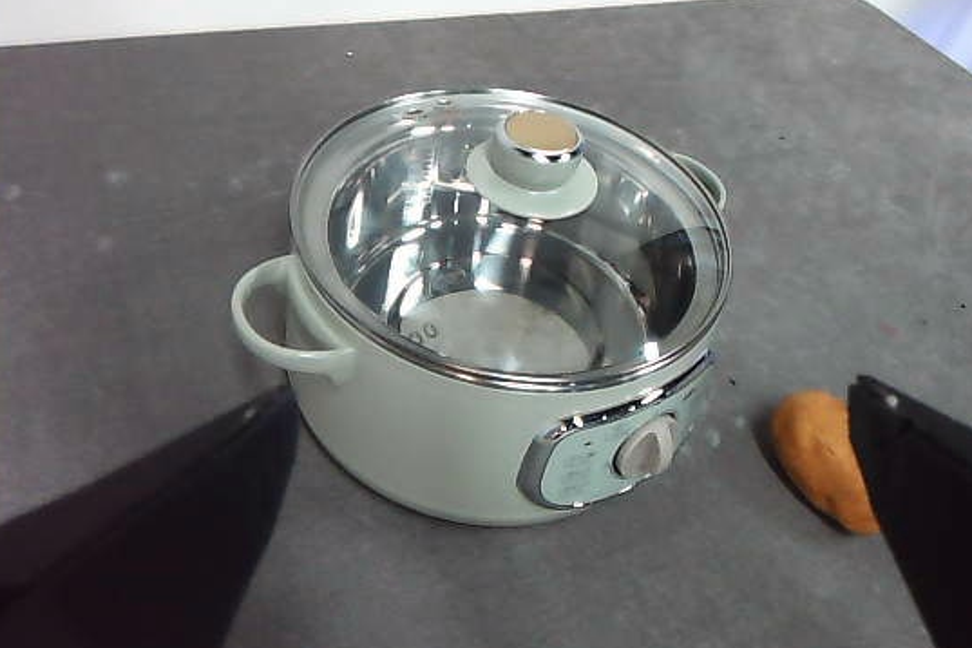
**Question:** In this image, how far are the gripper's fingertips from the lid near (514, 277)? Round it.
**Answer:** About 44 centimetres.

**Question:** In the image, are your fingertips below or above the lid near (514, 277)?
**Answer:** Below.

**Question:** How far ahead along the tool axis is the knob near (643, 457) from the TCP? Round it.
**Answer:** About 23 centimetres.

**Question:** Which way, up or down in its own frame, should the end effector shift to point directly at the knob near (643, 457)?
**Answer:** Down.

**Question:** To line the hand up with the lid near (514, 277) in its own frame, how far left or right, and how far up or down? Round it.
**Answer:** Left: 4 centimetres, down: 15 centimetres.

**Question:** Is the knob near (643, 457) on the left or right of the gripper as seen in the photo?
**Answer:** Right.

